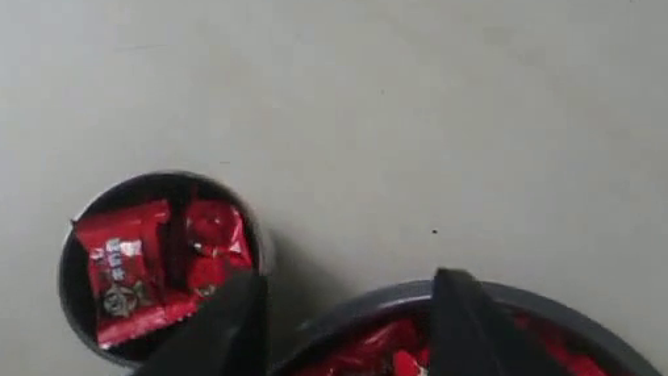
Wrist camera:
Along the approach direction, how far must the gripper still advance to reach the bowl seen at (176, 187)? 10.9 centimetres
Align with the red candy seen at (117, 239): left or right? left
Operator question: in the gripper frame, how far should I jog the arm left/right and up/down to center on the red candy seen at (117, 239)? left 7.6 centimetres, down 3.2 centimetres
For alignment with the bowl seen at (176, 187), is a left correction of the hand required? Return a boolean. true
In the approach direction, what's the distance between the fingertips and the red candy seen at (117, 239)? 8.9 centimetres
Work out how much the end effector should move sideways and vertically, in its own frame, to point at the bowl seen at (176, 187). left 6.1 centimetres, down 2.3 centimetres
